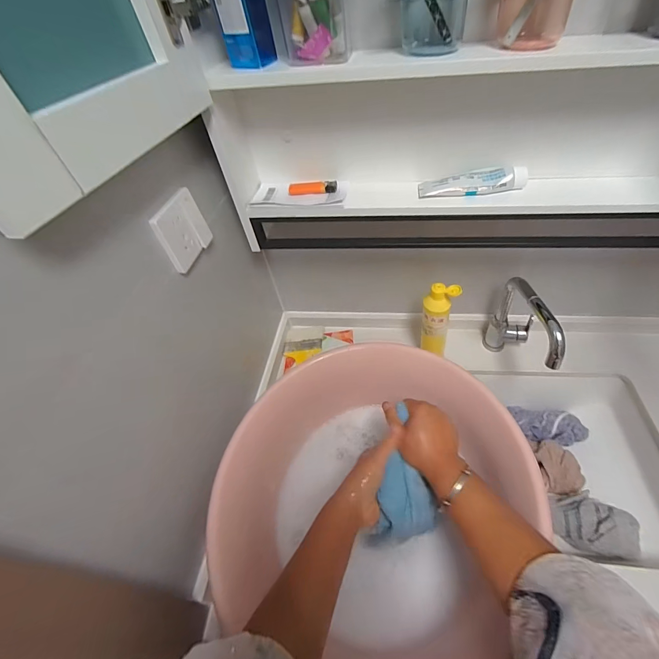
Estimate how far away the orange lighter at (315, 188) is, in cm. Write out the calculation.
Endpoints: (288, 190), (337, 186)
Real size ≈ 8.4 cm
Size in the image = √((337 − 288)² + (190 − 186)²) = 49 px
Focal length ≈ 350 px
Distance = focal length × real size ÷ size in the image = 350 × 8.4 ÷ 49 = 60.0 cm
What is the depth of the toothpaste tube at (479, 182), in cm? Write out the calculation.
Endpoints: (417, 192), (527, 176)
Real size ≈ 17.6 cm
Size in the image = √((527 − 417)² + (192 − 176)²) = 111 px
Distance = focal length × real size ÷ size in the image = 350 × 17.6 ÷ 111 = 55.5 cm
